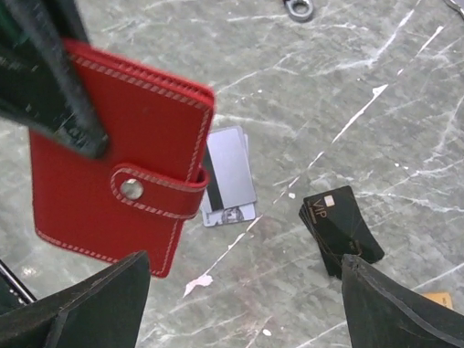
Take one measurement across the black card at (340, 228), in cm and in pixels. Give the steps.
Real size ≈ 5.4 cm
Endpoints: (317, 241), (362, 218)
Size in pixels = sqrt((362 - 317)^2 + (241 - 218)^2) = 51 px
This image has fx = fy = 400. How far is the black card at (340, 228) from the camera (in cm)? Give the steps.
Distance from the camera = focal length * real size / size in pixels = 400 * 5.4 / 51 = 42.4 cm
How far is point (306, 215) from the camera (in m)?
0.416
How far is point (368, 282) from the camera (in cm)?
11.2
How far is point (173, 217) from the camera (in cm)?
18.8
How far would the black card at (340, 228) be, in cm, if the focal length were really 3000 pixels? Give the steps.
Distance from the camera = focal length * real size / size in pixels = 3000 * 5.4 / 51 = 317.6 cm
